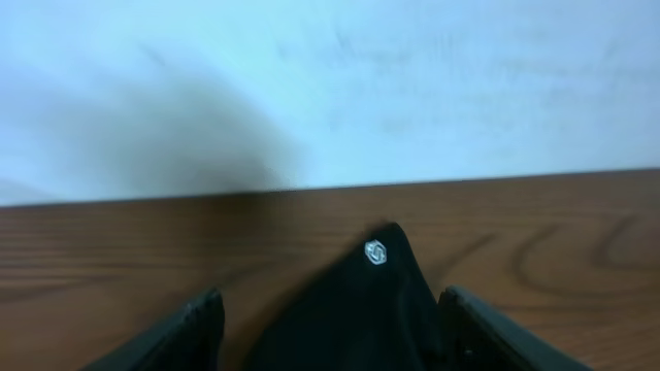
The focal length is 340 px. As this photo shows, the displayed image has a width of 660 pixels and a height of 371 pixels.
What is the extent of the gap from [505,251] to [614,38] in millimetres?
195

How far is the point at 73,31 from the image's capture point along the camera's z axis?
0.154 m

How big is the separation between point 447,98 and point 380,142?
0.203 ft

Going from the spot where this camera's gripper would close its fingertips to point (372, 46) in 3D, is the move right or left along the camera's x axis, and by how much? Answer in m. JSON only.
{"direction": "right", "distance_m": 0.024}

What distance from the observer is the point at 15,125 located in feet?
0.628

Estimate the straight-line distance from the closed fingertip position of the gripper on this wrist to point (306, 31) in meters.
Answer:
0.141

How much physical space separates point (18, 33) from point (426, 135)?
258mm

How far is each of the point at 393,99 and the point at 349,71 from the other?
1.75 inches

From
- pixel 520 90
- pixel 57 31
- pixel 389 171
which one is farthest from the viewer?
pixel 389 171

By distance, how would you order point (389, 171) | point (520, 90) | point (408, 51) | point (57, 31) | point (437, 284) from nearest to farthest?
point (57, 31) < point (408, 51) < point (520, 90) < point (437, 284) < point (389, 171)

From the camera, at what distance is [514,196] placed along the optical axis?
1.224 ft

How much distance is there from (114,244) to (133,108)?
11.3 centimetres

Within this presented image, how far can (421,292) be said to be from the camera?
276 millimetres

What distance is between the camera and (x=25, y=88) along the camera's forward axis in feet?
0.570

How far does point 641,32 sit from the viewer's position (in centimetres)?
23.0

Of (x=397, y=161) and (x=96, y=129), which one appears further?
(x=397, y=161)

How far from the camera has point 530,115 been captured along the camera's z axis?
0.288 m

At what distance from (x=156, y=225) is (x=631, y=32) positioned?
373mm

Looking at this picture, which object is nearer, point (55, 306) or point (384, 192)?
point (55, 306)

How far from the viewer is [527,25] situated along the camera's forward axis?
0.203 meters

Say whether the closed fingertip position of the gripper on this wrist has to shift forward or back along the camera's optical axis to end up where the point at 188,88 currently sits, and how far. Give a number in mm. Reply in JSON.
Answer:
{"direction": "forward", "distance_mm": 97}

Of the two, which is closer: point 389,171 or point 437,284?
point 437,284

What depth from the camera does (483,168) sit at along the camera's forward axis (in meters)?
0.355

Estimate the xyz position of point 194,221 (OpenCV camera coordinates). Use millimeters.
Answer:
(-113, 29, 273)

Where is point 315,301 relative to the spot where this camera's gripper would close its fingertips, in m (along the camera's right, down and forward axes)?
(-0.013, 0.054, 0.159)

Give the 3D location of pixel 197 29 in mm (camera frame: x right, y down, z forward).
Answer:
(-67, -77, 164)

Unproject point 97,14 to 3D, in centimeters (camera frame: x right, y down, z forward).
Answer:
(-10.7, -7.7, 15.0)
